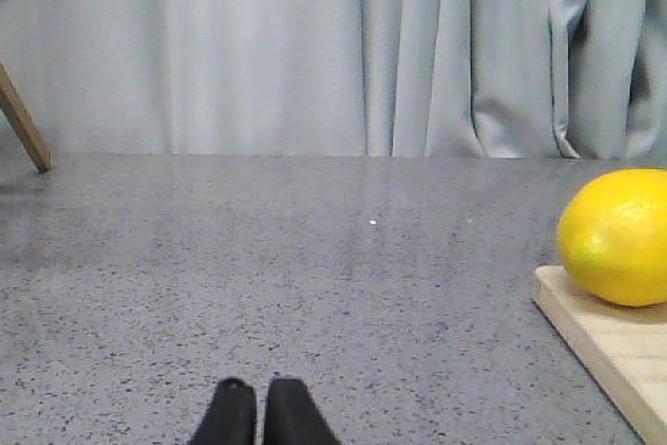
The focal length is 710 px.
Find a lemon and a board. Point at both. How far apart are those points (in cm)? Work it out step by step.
Lemon: pixel (639, 231), depth ≈ 31.7 cm
Board: pixel (651, 356), depth ≈ 30.3 cm
Gap in the image plane ≈ 5.3 cm
Depth gap = 31.7 - 30.3 = 1.4 cm
Straight-line distance = sqrt(gap in the image plane^2 + depth gap^2) = sqrt(5.3^2 + 1.4^2) = 5.5 cm
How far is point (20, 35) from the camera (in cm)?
66.8
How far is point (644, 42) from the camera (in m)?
0.67
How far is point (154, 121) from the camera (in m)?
0.71
